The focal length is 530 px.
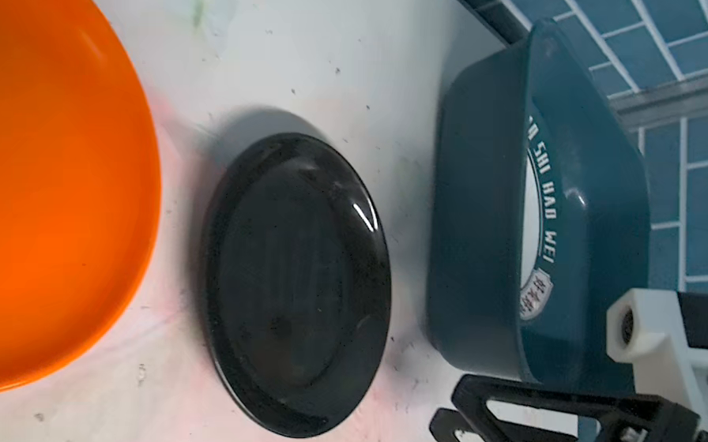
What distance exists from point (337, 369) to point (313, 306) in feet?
0.128

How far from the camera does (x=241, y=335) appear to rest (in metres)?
0.252

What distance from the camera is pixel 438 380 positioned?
419 mm

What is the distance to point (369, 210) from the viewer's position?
13.15 inches

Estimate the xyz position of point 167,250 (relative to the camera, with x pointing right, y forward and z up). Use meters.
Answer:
(-0.087, 0.235, -0.013)

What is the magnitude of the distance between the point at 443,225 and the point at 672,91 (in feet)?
1.448

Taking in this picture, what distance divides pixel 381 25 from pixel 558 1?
0.223m

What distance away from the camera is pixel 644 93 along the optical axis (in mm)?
735

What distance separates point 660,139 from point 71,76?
718 millimetres

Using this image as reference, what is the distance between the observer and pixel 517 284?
0.360 m

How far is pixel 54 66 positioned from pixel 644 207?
60.2 centimetres

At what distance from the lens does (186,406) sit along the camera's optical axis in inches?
9.11

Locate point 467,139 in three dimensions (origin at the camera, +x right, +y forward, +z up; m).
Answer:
(0.075, 0.417, 0.050)

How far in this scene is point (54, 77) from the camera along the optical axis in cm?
19.7

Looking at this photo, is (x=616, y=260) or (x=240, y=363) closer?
(x=240, y=363)

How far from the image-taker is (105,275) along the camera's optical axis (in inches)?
7.82

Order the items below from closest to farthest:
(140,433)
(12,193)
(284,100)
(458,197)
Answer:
(12,193) → (140,433) → (284,100) → (458,197)

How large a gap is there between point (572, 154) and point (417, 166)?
24.9cm

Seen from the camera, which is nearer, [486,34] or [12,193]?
[12,193]

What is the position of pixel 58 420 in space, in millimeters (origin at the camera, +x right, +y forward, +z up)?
(-117, 183, -73)

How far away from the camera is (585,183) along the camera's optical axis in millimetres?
647

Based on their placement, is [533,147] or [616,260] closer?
[533,147]

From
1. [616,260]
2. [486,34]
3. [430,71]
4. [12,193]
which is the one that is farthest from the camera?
[616,260]
